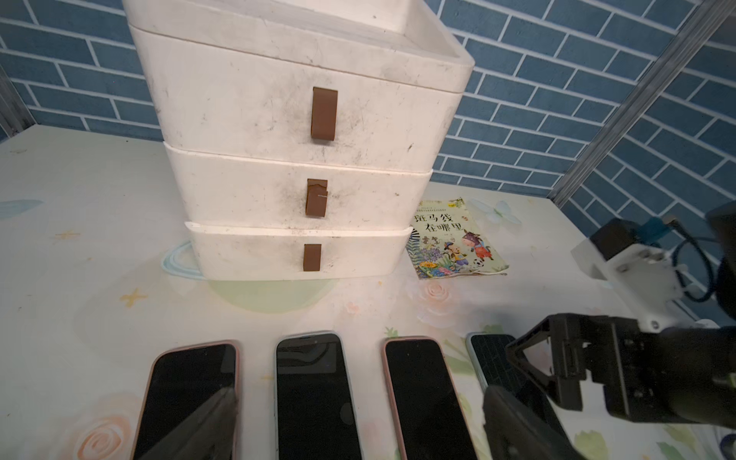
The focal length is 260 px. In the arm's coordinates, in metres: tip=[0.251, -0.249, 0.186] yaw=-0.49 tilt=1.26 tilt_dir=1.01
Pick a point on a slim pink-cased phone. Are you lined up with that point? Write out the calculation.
Slim pink-cased phone: pixel (220, 342)
Spot straight below the gripper: below the image
Error right in the image: about -0.102 m
Error up in the image: about 0.089 m
Image right, in the arm's axes = (cos(yaw), sin(yaw)) = (cos(-0.49), sin(-0.49)) = (0.882, -0.471)
Image up, in the arm's axes = (-sin(yaw), cos(yaw)) = (0.471, 0.882)
Move = error right * image right + error up * image up = -0.102 * (0.882, -0.471) + 0.089 * (0.471, 0.882) = (-0.048, 0.127) m
New position = tip + move = (0.251, -0.249) + (-0.048, 0.127) = (0.203, -0.122) m
Distance to move = sqrt((-0.048)^2 + 0.127^2) = 0.136 m
Lined up (within 0.02 m)? 0.136 >= 0.02, so no
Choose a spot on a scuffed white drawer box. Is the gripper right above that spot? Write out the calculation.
Scuffed white drawer box: pixel (236, 190)
Spot straight below the gripper: below the image
Error right in the image: about -0.110 m
Error up in the image: about 0.184 m
Image right, in the arm's axes = (cos(yaw), sin(yaw)) = (cos(-0.49), sin(-0.49)) = (0.882, -0.471)
Image up, in the arm's axes = (-sin(yaw), cos(yaw)) = (0.471, 0.882)
Move = error right * image right + error up * image up = -0.110 * (0.882, -0.471) + 0.184 * (0.471, 0.882) = (-0.010, 0.214) m
New position = tip + move = (0.251, -0.249) + (-0.010, 0.214) = (0.241, -0.035) m
Distance to move = sqrt((-0.010)^2 + 0.214^2) = 0.214 m
Lined up (within 0.02 m)? 0.214 >= 0.02, so no
